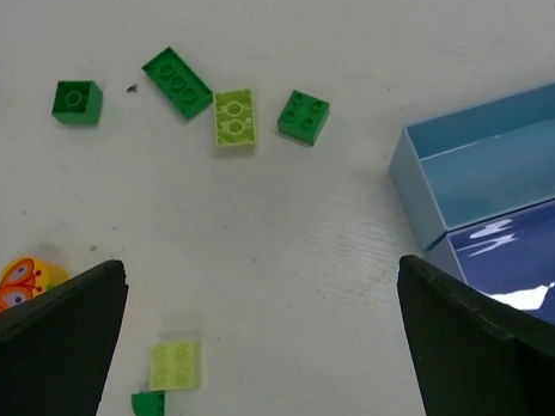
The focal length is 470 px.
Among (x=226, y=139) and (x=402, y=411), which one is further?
(x=226, y=139)

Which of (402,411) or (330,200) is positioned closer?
(402,411)

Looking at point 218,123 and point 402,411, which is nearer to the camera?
point 402,411

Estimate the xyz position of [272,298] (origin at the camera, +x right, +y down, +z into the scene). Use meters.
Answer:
(-0.004, 0.067, 0.350)

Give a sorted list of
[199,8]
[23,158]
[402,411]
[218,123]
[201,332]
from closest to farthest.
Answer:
[402,411], [201,332], [218,123], [23,158], [199,8]

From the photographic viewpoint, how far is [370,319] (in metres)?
0.340

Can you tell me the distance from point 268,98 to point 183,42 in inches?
3.82

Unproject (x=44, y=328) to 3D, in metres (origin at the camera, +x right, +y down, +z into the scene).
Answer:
(-0.049, 0.025, 0.098)

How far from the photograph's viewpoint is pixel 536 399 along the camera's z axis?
69 millimetres

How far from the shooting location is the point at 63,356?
10.7 cm

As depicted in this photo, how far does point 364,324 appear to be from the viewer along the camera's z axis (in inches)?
13.36

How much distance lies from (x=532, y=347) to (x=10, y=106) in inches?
17.89

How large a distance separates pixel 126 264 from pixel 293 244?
0.131 metres

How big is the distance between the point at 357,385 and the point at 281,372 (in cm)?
5.3

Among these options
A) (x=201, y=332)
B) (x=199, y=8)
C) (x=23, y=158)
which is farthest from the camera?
(x=199, y=8)

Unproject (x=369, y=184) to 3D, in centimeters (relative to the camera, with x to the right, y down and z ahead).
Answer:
(7.1, -1.8, 36.8)

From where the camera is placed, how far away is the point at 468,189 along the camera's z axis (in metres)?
0.357

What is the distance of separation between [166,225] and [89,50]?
0.606 feet

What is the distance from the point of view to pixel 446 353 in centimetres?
10.6

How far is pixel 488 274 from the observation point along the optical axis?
13.29 inches

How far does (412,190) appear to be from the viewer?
32.6 cm

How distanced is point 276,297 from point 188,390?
91mm

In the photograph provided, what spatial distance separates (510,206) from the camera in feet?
1.152
